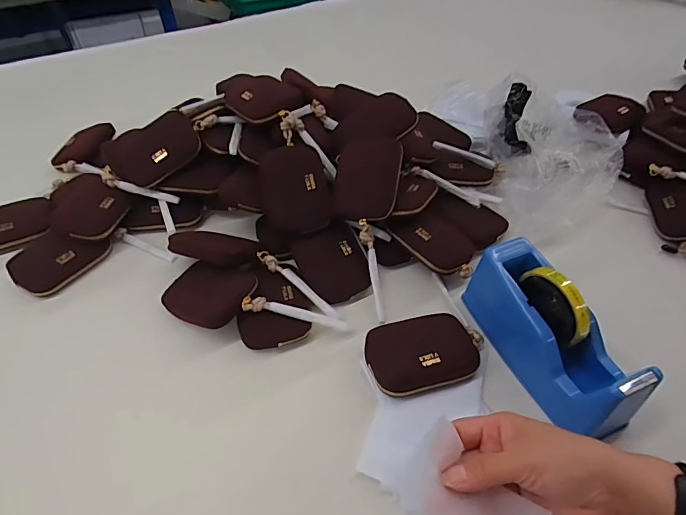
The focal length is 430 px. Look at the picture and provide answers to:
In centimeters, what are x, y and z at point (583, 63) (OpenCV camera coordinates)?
(81.3, -65.5, 146.7)

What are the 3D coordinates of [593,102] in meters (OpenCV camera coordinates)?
(0.450, -0.278, 0.781)

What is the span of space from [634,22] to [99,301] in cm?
158.3

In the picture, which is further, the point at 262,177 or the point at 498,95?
the point at 498,95

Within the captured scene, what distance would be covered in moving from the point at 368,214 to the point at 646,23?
1.264 meters

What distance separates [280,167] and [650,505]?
49.0cm

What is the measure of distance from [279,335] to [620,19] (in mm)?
1501

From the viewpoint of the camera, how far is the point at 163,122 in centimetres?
63.1

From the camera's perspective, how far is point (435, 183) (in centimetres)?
63.2

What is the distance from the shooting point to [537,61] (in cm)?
153.4

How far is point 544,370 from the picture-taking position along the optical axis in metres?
0.439

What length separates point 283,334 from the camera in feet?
1.644

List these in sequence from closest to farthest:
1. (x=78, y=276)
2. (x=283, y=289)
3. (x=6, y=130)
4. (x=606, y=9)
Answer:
(x=283, y=289), (x=78, y=276), (x=6, y=130), (x=606, y=9)

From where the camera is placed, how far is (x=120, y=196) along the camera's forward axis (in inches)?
24.96

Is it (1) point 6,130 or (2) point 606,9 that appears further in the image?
(2) point 606,9

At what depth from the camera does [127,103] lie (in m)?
1.139

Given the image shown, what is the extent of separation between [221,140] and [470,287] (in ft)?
1.312

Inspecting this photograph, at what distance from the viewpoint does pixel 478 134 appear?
0.737 m

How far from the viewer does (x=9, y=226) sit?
0.615 m

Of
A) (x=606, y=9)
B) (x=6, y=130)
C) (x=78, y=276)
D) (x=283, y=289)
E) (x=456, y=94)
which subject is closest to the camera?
(x=283, y=289)

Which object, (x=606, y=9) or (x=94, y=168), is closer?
(x=94, y=168)

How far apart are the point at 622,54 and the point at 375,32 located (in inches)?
30.82

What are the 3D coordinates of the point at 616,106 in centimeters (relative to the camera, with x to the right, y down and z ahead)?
(48.1, -26.6, 76.5)
